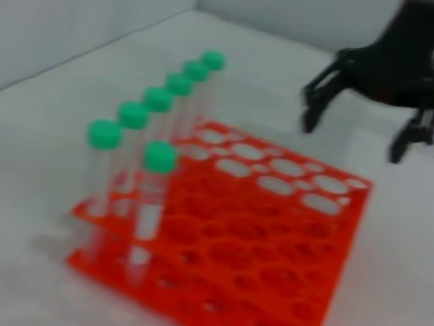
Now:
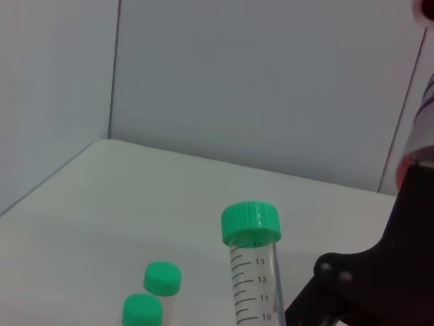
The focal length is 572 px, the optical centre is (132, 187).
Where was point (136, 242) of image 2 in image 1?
hidden
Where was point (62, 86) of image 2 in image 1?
out of view
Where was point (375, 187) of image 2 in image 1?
hidden
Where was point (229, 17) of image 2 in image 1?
out of view
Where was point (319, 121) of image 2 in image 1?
[387, 13]
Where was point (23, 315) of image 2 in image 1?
[118, 100]
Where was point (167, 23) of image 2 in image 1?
out of view
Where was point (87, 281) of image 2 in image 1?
hidden
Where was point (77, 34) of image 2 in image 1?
out of view
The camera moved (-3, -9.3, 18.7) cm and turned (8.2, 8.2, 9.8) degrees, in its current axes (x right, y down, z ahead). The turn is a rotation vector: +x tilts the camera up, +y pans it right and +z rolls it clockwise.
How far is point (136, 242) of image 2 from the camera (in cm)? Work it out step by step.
Match in image 1: hidden, so can't triangulate
Estimated depth ≈ 56.0 cm
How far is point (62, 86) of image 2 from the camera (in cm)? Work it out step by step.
Match in image 1: out of view, so can't triangulate
Estimated depth ≈ 63.6 cm
